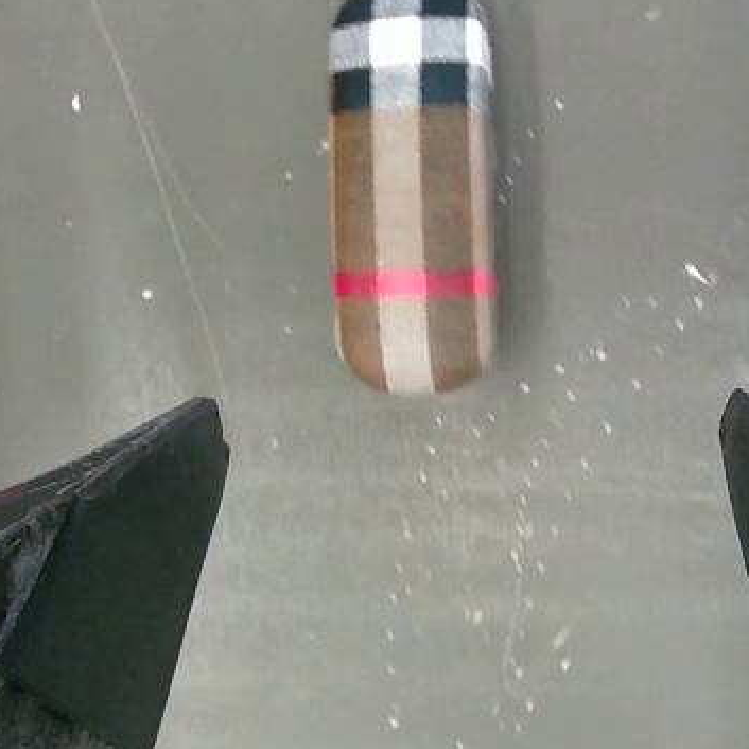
### How much lateral travel brings the tool tip in line with the brown plaid oblong case at (408,37)? Answer in a sentence.
It's 2.8 cm left.

### Along the approach axis, how far is the brown plaid oblong case at (408,37) ahead of the jaws? Tell me briefly.
Approximately 19.1 cm.

